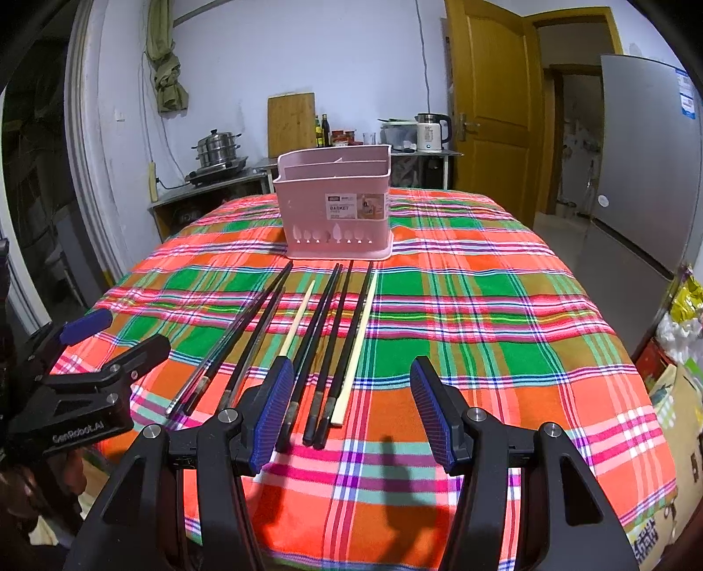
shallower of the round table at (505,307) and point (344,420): point (344,420)
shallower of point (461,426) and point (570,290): point (461,426)
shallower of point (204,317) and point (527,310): point (527,310)
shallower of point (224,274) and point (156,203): point (224,274)
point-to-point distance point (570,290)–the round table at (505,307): 4.3 inches
